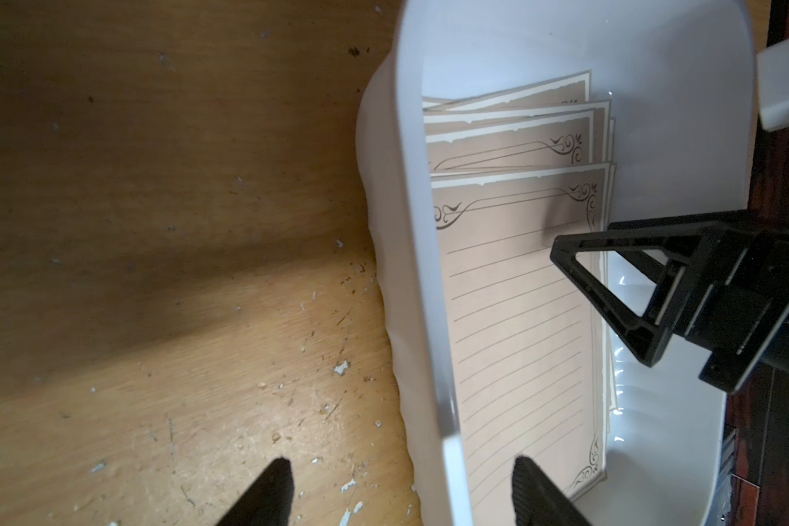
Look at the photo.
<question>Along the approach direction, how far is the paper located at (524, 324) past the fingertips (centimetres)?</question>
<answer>11.8</answer>
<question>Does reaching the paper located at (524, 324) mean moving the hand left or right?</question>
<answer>right</answer>
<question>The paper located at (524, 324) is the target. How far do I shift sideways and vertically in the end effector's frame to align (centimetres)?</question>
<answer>8.5 to the right / 2.8 down</answer>
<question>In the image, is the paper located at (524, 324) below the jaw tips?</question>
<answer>no</answer>
